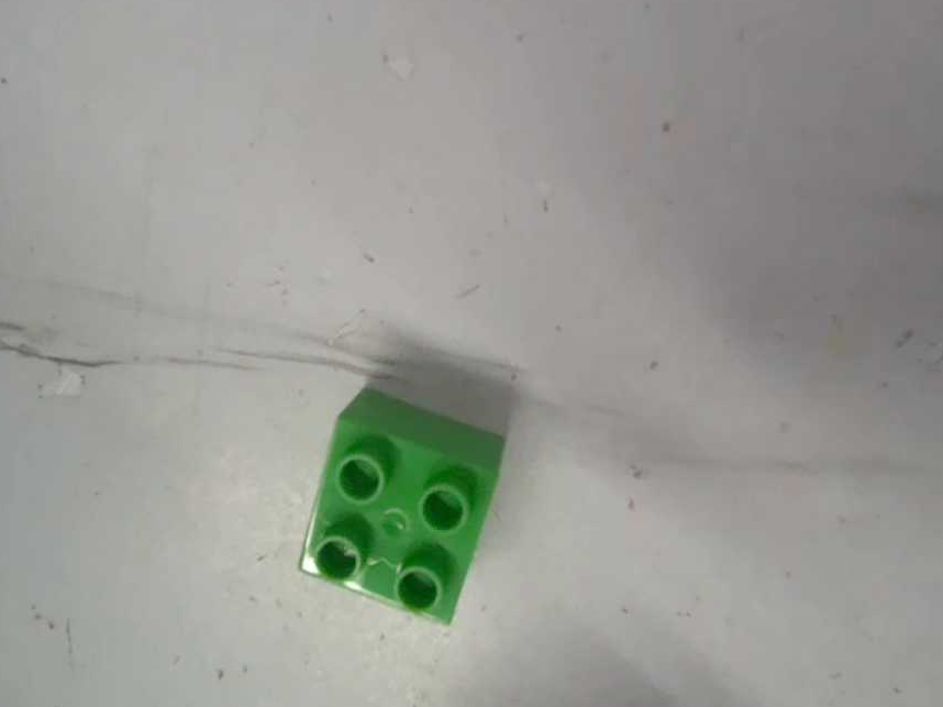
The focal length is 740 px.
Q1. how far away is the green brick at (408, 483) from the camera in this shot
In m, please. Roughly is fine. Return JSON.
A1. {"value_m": 0.14}

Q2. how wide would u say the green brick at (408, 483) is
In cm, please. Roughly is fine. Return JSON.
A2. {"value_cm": 3}

